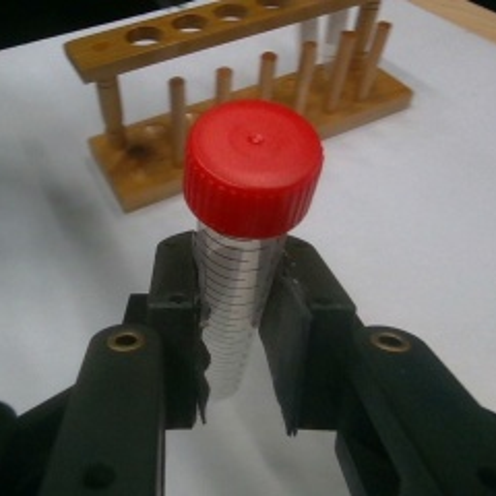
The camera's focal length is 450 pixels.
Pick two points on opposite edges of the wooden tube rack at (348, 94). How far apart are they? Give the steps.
True size ≈ 19.4 cm
Opposite edges: (106, 124), (388, 33)
Size in pixels = √((388 - 106)² + (124 - 33)²) = 296 px
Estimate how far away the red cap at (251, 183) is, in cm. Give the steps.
True size ≈ 2.1 cm
Opposite edges: (247, 236), (258, 102)
Size in pixels = √((258 - 247)² + (236 - 102)²) = 134 px
Distance from the camera = focal length · true size / size in pixels = 450 · 2.1 / 134 = 7.1 cm
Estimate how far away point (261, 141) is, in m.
0.065
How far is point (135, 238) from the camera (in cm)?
27.5
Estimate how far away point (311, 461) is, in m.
0.192
